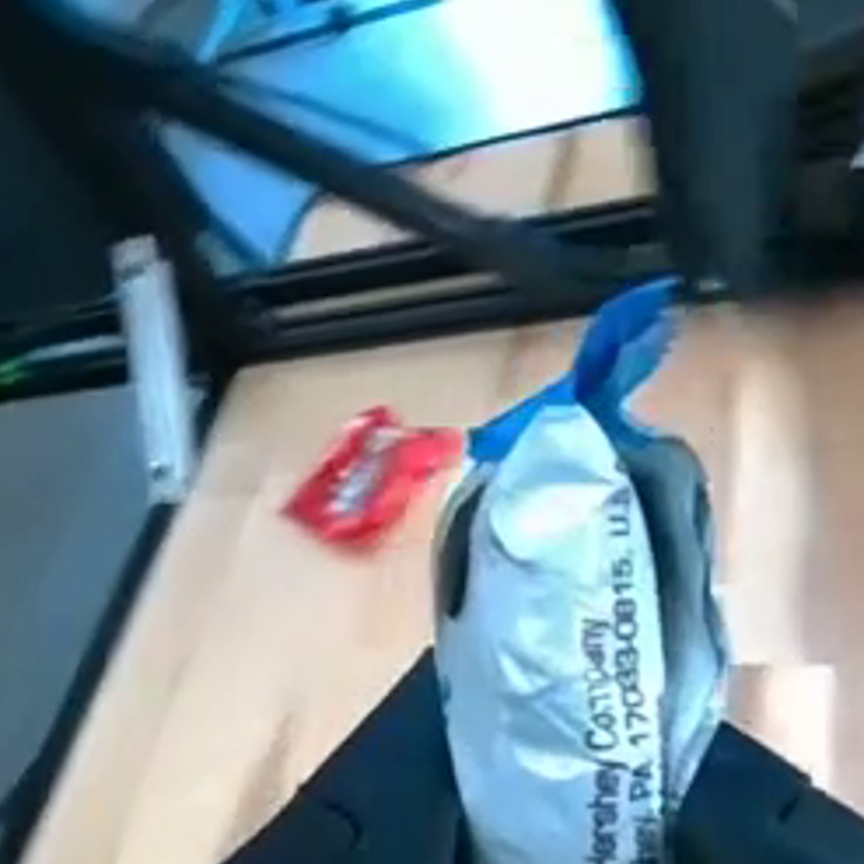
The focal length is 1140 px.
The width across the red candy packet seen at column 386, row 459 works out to 7.5 centimetres.
